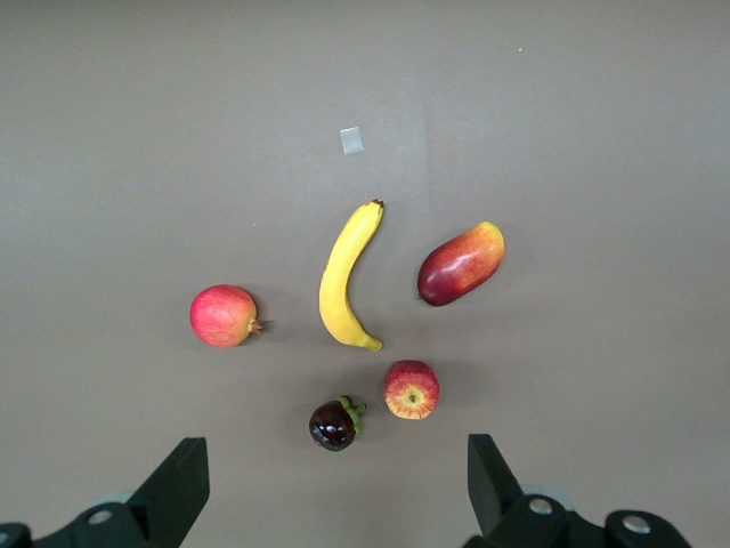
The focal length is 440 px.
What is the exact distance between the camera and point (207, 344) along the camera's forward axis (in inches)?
23.11

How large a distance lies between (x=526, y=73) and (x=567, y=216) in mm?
178

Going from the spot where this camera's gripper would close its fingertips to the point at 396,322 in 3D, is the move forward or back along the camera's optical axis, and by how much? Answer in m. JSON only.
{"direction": "forward", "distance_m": 0.409}

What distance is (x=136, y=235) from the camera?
571mm

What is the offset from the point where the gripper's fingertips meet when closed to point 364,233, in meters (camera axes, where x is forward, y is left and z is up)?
(0.371, -0.005, 0.117)

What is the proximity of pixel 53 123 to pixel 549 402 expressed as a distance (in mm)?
731

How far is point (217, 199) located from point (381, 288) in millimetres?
237

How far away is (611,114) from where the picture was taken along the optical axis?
1.726 feet

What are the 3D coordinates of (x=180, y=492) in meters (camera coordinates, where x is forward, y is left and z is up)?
(0.129, 0.055, -0.063)

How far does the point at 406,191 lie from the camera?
0.549 metres

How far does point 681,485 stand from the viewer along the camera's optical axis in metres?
0.584

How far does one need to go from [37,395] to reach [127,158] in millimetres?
354

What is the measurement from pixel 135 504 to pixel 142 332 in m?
0.533

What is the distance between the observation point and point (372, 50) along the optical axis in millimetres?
528

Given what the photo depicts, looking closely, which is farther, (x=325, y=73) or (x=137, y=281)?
(x=137, y=281)

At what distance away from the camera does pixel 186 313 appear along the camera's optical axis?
1.912ft

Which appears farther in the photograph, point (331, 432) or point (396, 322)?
point (396, 322)

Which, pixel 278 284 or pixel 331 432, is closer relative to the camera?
pixel 331 432

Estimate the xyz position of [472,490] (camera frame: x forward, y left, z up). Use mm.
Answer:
(144, -34, -69)

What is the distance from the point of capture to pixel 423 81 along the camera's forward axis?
1.740ft

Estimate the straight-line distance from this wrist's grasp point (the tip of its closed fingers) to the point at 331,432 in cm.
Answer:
39.2

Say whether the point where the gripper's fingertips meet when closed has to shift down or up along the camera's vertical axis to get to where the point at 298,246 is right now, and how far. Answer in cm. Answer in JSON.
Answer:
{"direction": "up", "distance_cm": 10.4}

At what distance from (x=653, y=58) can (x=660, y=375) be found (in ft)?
1.274

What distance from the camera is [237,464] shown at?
23.99 inches

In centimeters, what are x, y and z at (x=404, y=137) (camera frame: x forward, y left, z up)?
(54.0, -4.4, 17.3)
